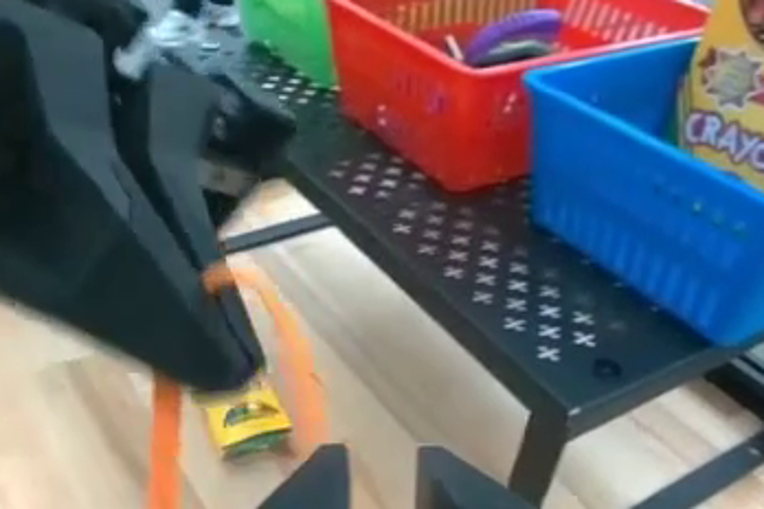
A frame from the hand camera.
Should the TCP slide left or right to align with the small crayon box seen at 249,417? left
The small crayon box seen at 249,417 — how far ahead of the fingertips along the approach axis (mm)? 231 mm
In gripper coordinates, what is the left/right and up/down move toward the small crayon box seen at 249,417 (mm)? 50 mm left, 102 mm down
